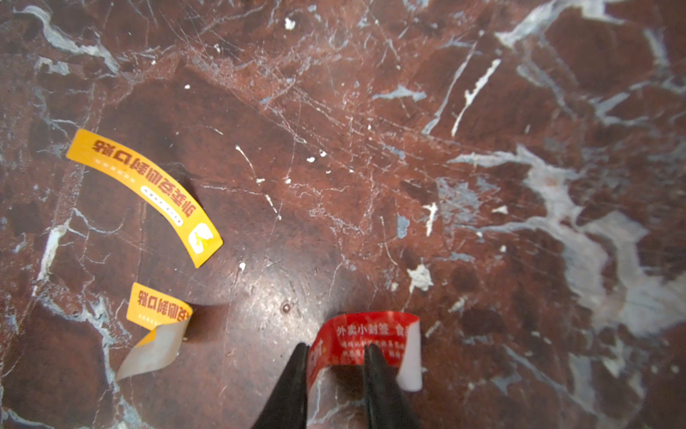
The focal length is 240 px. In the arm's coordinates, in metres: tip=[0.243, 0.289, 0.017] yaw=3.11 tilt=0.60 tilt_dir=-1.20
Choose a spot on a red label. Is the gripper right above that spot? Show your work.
Red label: at (367, 331)
Going straight down, the gripper lands at: (341, 345)
Offset right in the image ≈ 0.011 m
Offset up in the image ≈ 0.006 m
Image right, in the arm's axes = (cos(yaw), sin(yaw)) = (cos(3.11), sin(3.11)) = (-1.000, 0.032)
Image up, in the arm's axes = (-sin(yaw), cos(yaw)) = (-0.032, -1.000)
Move = offset right * image right + offset up * image up = 0.011 * (-1.000, 0.032) + 0.006 * (-0.032, -1.000) = (-0.011, -0.006) m
Goal = tip + move = (0.243, 0.289) + (-0.011, -0.006) = (0.232, 0.283) m
Length of the move = sqrt((-0.011)^2 + (-0.006)^2) = 0.013 m
Lined up (within 0.02 m)? 0.013 < 0.02, so yes
